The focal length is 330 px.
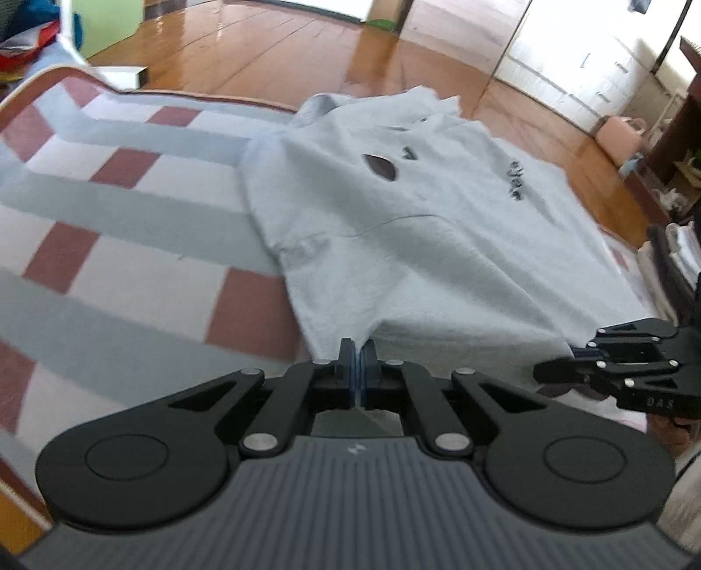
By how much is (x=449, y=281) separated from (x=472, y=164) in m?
0.29

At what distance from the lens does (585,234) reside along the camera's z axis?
46.9 centimetres

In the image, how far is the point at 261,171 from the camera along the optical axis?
314 millimetres

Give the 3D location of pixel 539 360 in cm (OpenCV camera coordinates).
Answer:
(13.2, 6.1, 19.9)

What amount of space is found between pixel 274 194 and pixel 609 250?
590mm

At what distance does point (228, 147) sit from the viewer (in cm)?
34.4

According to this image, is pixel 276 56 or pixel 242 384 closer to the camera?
pixel 242 384

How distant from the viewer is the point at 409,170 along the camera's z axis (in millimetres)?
389

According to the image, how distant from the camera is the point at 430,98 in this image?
0.56m

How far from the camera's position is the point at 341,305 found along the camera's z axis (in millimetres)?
227

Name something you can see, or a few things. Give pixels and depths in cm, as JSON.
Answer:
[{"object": "shiny brown wooden floor", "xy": [272, 48], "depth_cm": 61.8}]

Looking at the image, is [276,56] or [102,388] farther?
[276,56]

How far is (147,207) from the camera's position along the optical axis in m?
0.26

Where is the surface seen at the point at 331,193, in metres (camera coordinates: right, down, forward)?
(-0.020, -0.075, 0.294)

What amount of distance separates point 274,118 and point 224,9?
0.97 m

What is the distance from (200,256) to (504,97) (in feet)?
3.65

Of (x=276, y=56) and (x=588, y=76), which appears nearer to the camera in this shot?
(x=276, y=56)

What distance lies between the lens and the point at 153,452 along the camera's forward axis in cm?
5.2
